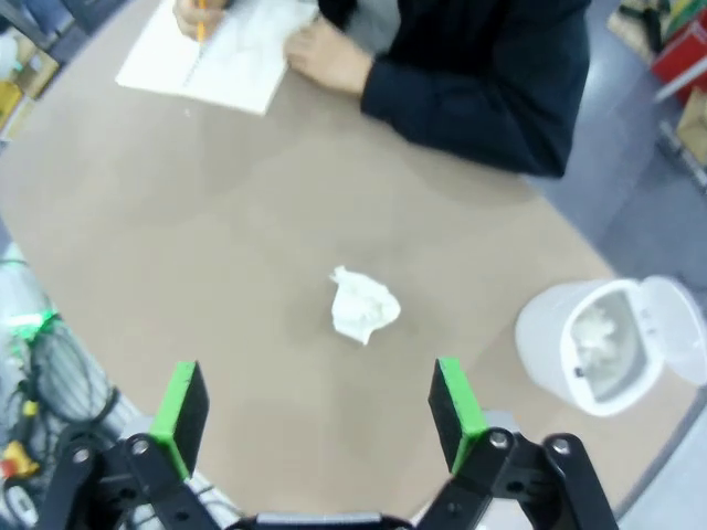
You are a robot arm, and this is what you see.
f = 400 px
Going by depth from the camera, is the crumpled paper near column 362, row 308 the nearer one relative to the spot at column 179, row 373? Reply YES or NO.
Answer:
NO
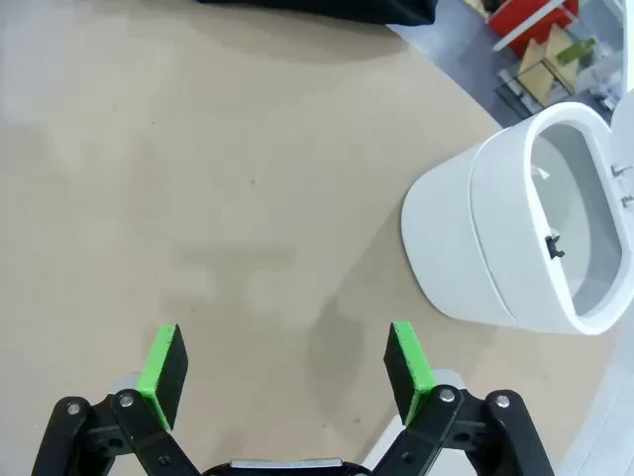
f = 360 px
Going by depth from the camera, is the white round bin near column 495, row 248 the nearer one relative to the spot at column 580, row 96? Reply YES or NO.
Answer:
YES
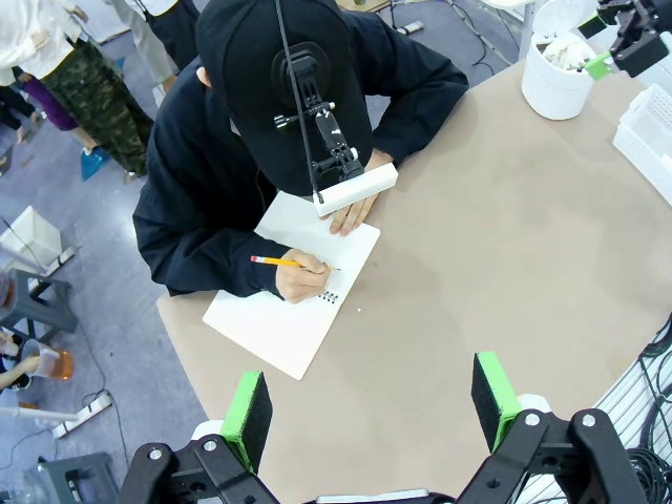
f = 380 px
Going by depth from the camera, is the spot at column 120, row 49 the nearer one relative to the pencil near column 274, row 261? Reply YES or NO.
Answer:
NO
